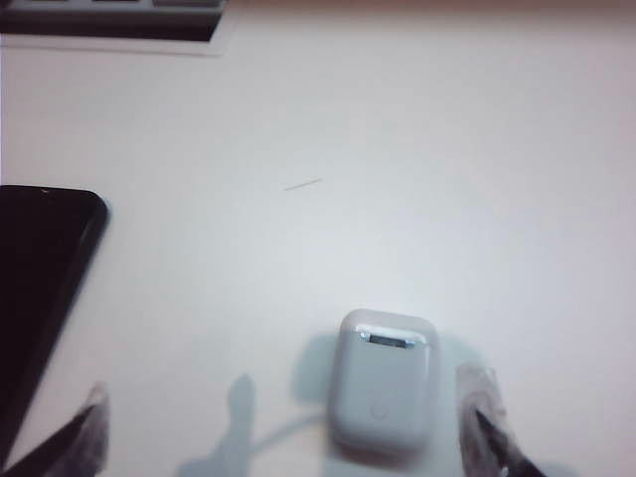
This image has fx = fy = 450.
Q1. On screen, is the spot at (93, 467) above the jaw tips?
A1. No.

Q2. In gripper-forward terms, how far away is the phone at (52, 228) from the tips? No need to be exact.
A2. ~6 inches.

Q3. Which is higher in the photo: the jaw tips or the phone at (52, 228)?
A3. The phone at (52, 228).

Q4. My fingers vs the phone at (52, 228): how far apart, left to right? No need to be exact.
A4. 6 inches to the left.

